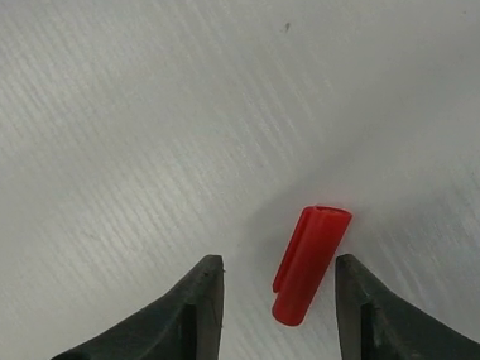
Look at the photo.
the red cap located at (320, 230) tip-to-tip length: 41mm
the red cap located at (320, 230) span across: 14mm
